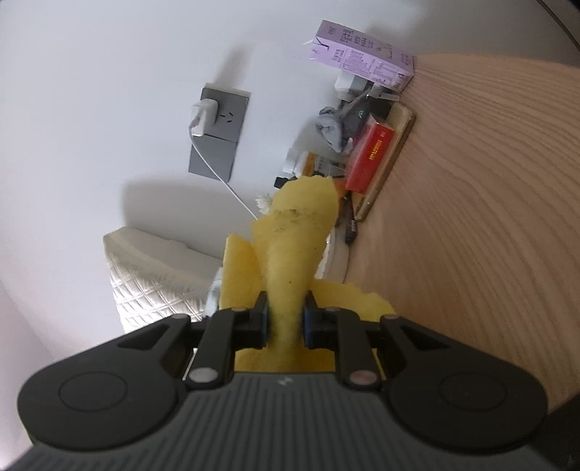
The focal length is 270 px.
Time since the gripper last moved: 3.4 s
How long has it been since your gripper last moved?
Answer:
It has been 3.4 seconds since my gripper last moved.
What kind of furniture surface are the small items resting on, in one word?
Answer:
Table
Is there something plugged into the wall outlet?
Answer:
Yes, a white plug.
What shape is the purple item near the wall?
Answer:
It is a long rectangular box.
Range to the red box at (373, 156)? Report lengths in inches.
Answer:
10.4 in
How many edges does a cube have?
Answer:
A cube has 12 edges.
